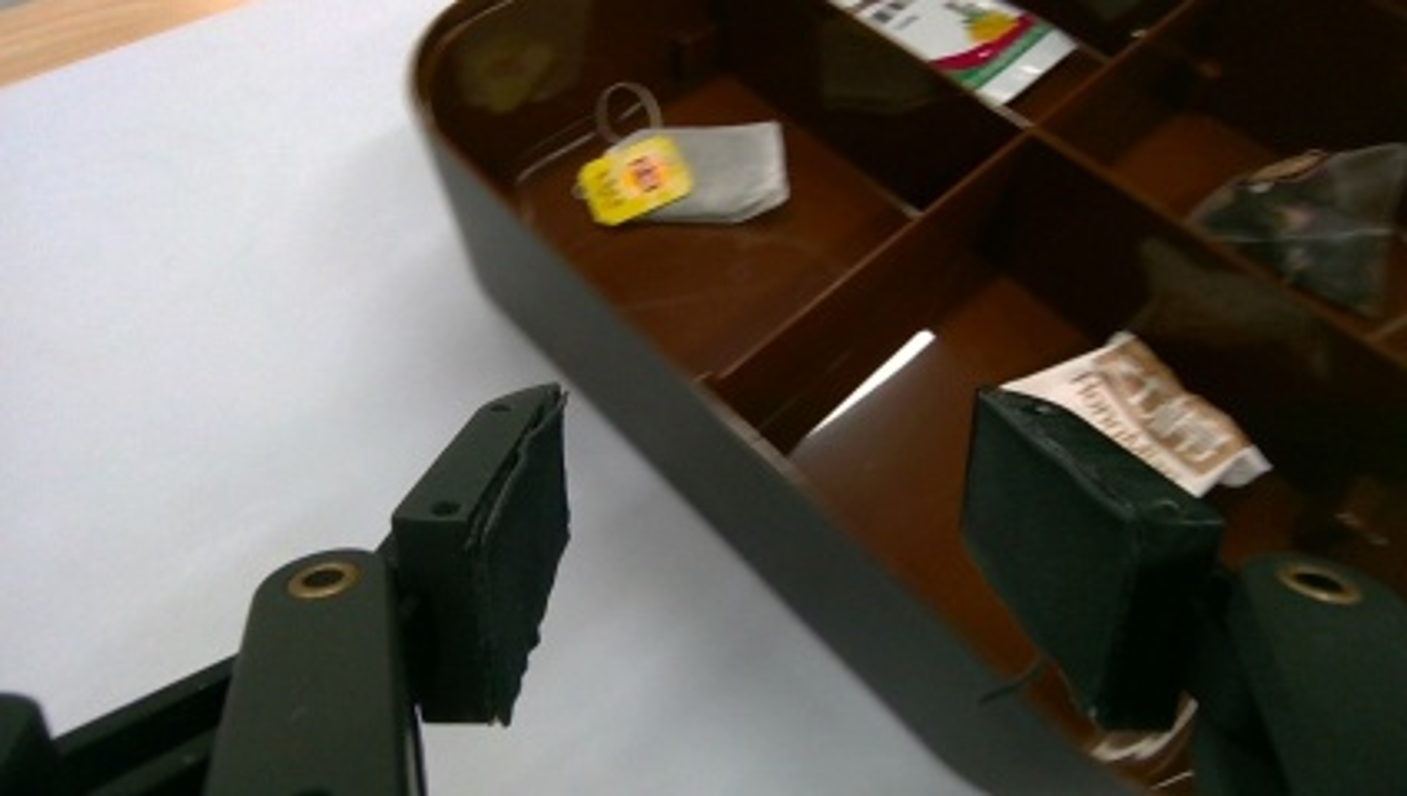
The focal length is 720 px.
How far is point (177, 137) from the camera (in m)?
0.245
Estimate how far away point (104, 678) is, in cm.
16.2
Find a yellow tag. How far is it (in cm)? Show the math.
Location: (632, 180)
Endpoints: (589, 199), (680, 160)
Span in the image = sqrt((680 - 589)^2 + (199 - 160)^2) = 99 px
Actual span: about 3.2 cm
Depth = focal length * actual span / span in the image = 720 * 3.2 / 99 = 23.3 cm
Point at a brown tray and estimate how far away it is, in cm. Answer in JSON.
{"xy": [980, 223], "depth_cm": 21.0}
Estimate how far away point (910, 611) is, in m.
0.119
